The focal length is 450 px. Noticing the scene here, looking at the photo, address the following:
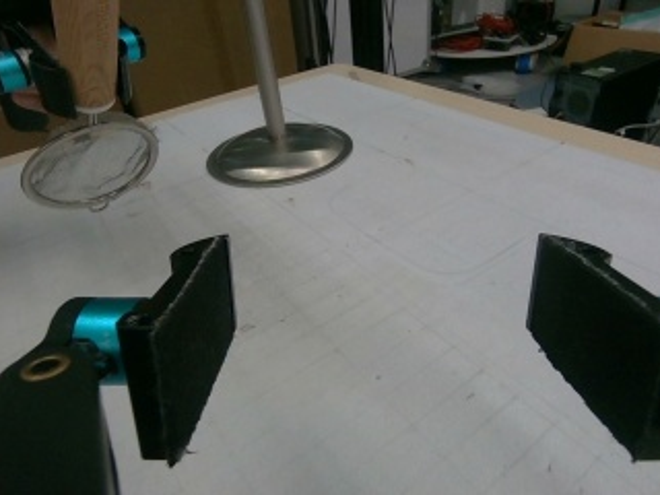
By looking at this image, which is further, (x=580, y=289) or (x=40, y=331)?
(x=40, y=331)

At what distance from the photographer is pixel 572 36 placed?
2356 mm

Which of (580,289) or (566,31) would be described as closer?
(580,289)

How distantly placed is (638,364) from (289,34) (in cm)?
207.0

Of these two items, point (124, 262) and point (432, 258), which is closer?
point (432, 258)

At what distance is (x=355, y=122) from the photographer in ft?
1.666

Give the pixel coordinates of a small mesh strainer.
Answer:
(91, 161)

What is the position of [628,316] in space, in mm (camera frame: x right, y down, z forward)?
(49, 11, 72)

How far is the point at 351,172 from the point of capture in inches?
16.16

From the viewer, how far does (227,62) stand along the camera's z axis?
1873mm

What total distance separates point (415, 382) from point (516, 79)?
2811 millimetres

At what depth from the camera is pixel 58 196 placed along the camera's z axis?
0.241 m

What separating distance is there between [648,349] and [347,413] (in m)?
0.160

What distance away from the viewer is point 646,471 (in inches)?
6.84

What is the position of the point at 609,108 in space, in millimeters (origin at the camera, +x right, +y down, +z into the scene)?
(942, -469, 1488)

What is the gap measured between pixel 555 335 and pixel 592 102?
1.664 meters

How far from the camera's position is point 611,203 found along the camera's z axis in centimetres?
32.5

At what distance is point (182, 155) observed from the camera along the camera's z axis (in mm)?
481
